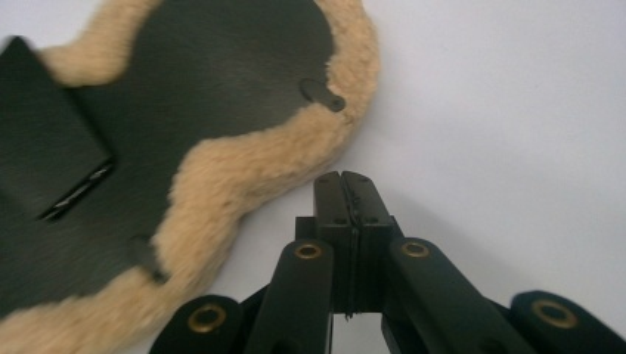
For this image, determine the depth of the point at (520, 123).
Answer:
16.2 centimeters.
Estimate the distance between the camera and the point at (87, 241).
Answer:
12.4 centimeters.
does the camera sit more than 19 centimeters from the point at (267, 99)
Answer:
No.
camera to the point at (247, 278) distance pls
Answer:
13.4 centimeters.
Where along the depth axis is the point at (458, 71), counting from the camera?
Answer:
17.1 centimeters.
